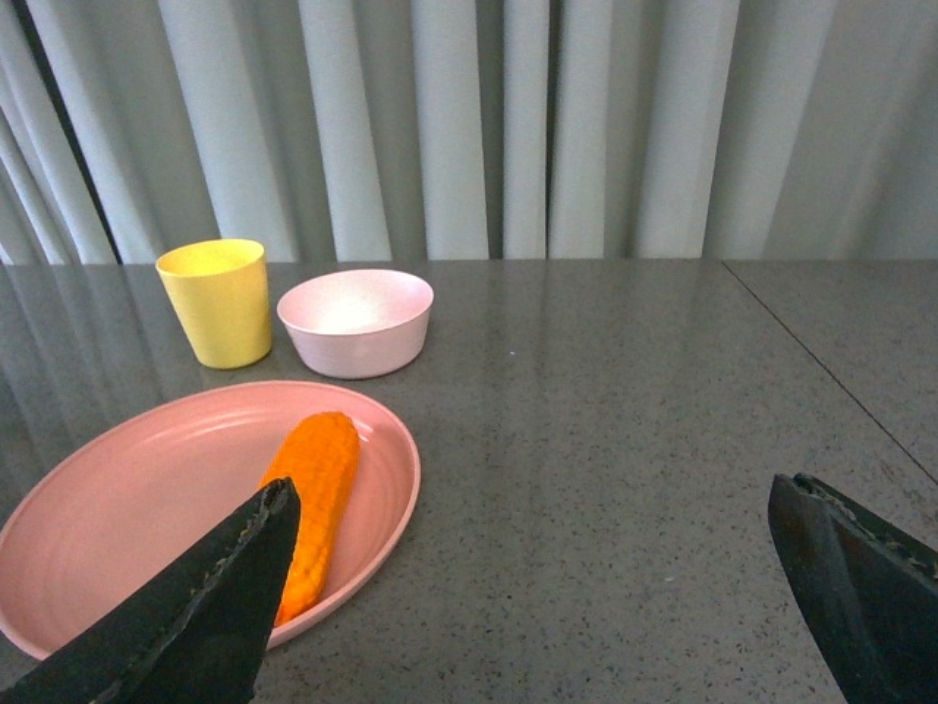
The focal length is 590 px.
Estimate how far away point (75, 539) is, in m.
0.295
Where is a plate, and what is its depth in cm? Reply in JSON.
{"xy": [148, 487], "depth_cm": 33.0}
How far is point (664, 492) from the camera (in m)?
0.330
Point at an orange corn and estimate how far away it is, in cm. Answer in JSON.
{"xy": [317, 455], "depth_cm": 30.5}
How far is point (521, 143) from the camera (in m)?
0.583
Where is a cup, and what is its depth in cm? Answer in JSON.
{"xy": [216, 277], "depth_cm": 40.4}
